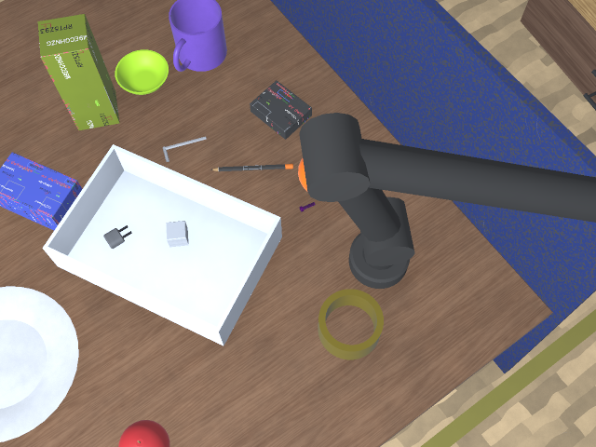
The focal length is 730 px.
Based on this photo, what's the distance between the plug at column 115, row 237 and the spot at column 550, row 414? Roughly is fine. 1.11 metres
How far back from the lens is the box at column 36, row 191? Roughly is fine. 1.14 metres
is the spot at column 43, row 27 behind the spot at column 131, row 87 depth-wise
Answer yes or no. No
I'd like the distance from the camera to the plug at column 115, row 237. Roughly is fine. 1.16 metres
